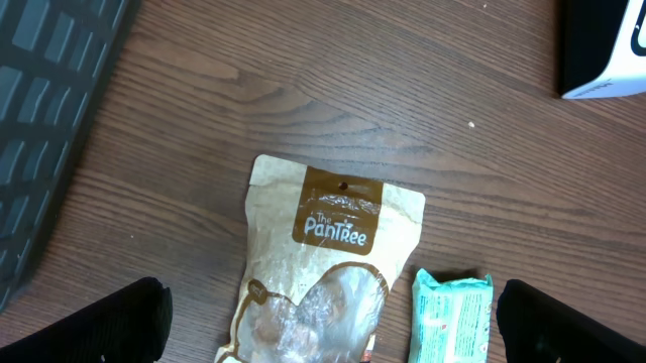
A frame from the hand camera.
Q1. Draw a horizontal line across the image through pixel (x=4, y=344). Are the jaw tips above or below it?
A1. above

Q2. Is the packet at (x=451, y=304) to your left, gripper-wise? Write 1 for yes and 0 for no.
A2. 0

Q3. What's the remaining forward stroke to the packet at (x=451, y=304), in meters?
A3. 0.142 meters

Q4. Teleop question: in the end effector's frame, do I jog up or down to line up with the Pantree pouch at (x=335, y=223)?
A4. down

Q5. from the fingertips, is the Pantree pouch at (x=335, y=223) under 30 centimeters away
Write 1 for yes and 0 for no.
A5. 1

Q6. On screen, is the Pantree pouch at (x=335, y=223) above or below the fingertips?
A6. above

